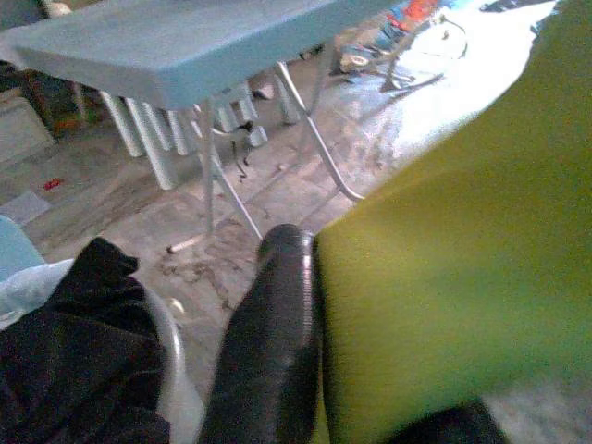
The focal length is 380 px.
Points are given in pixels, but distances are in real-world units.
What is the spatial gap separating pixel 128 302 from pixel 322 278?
0.315 metres

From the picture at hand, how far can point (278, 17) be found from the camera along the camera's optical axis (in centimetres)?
47.1

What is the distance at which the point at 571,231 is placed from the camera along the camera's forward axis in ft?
0.232

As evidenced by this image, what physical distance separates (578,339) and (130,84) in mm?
463

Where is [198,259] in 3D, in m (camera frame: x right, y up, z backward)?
(-0.324, -0.124, -1.211)

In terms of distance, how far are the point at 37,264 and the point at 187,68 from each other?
0.338m

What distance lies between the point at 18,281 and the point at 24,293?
0.019 meters

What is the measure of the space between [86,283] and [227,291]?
2.500ft

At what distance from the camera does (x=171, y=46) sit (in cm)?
44.1

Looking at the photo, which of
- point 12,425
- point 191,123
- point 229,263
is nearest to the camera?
point 12,425

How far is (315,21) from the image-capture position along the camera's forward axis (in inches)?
19.27

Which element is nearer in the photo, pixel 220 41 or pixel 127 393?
pixel 127 393

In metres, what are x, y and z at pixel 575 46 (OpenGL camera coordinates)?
(0.061, 0.038, -0.081)

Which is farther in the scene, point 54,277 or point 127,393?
point 54,277

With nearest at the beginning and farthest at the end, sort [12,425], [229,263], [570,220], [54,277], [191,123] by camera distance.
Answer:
1. [570,220]
2. [12,425]
3. [54,277]
4. [191,123]
5. [229,263]

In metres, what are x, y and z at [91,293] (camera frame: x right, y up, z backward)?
(-0.186, -0.065, -0.334)

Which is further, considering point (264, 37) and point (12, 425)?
point (264, 37)

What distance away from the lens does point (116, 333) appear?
0.986 ft

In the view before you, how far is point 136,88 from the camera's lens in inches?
16.43

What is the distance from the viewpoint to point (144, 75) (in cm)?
38.6

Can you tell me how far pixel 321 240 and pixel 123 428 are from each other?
0.254 m

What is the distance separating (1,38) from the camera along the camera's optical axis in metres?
0.766

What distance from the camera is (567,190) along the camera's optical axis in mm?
73
